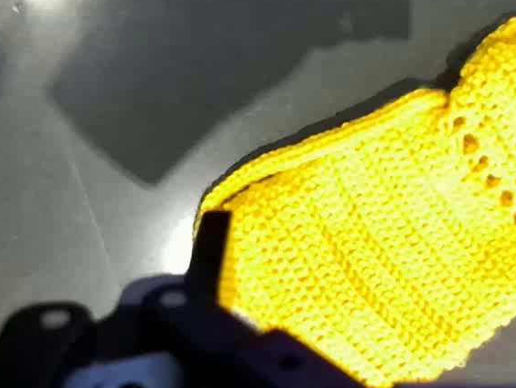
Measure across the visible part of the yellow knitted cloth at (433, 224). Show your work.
Actual span ≈ 16.2 cm
Opposite edges: (373, 113), (492, 333)
Span in pixels = √((492 - 373)² + (333 - 113)²) = 250 px
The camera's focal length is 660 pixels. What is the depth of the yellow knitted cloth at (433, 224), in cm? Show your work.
Depth = focal length · actual span / span in pixels = 660 · 16.2 / 250 = 42.8 cm
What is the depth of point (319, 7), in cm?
42.2
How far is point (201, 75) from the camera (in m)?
0.417
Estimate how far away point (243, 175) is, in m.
0.415
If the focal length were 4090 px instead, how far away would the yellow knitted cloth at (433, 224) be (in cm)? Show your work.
Depth = focal length · actual span / span in pixels = 4090 · 16.2 / 250 = 265.0 cm
